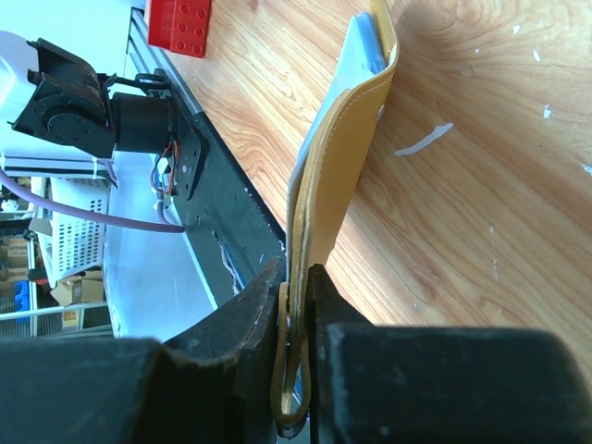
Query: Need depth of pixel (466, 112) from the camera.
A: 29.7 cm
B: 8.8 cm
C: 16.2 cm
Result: C: 16.2 cm
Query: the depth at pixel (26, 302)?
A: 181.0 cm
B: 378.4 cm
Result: B: 378.4 cm
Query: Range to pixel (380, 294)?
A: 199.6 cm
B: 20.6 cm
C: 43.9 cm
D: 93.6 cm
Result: B: 20.6 cm
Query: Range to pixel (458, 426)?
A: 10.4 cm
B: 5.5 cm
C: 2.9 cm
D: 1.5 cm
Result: C: 2.9 cm
